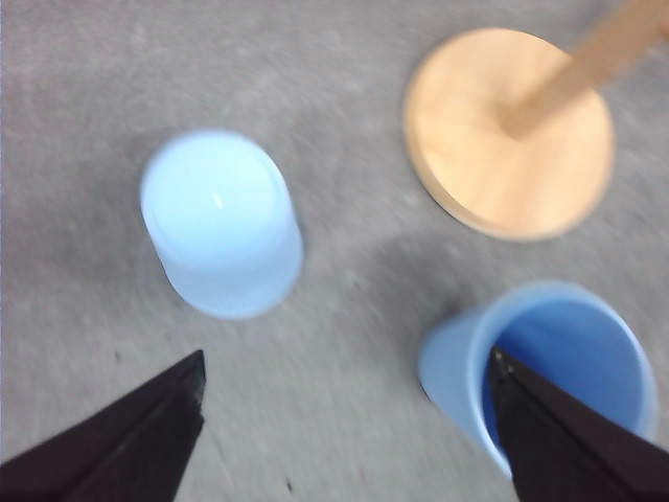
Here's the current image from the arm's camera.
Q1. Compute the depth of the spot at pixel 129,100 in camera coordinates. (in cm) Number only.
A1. 30.4

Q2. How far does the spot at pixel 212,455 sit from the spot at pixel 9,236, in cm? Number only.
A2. 17.4

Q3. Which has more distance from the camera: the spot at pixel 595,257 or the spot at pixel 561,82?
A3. spot at pixel 595,257

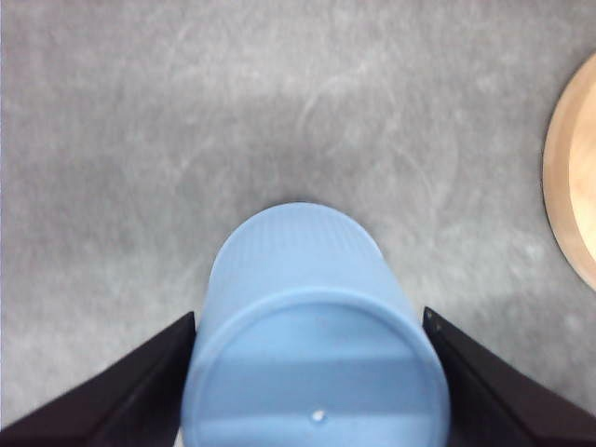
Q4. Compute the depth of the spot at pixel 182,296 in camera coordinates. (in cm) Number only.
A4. 19.3

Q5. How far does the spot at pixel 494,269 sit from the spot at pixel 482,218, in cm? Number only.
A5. 2.7

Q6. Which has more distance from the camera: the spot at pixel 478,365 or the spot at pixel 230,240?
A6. spot at pixel 230,240

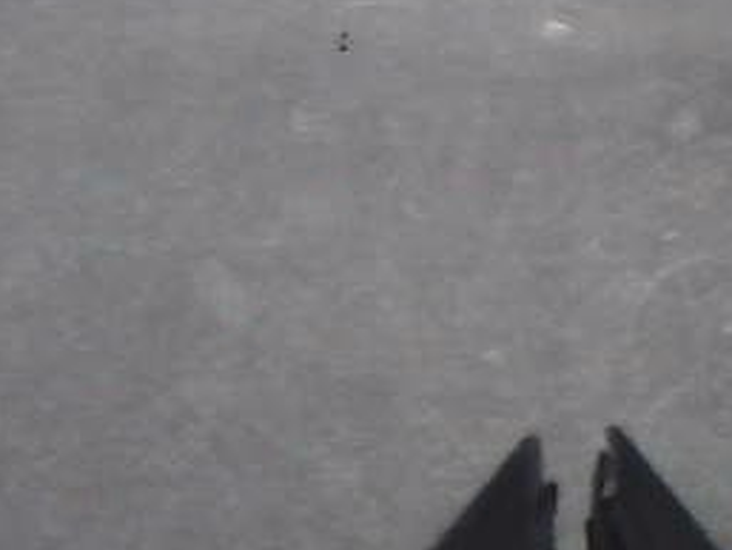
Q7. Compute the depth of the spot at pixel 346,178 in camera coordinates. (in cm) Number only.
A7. 39.3

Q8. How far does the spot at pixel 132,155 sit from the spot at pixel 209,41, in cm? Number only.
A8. 7.9

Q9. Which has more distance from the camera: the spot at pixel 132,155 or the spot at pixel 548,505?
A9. spot at pixel 132,155

